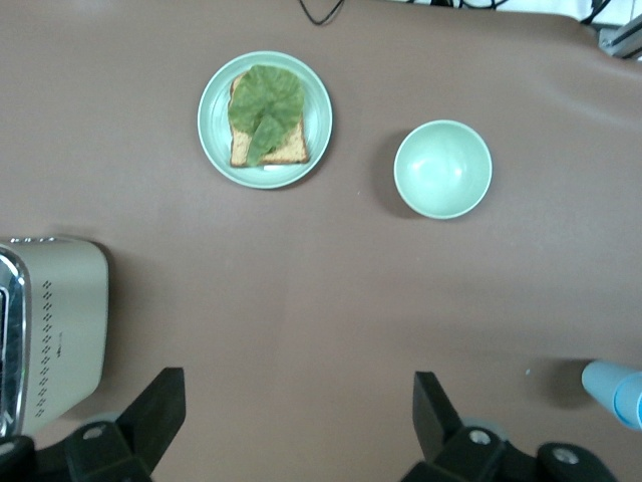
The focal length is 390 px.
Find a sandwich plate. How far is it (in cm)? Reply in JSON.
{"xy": [215, 133], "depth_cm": 58.4}
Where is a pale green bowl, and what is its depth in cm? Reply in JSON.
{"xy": [442, 161], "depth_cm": 57.8}
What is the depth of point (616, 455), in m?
0.603
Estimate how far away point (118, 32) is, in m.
0.593
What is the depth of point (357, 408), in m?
0.610
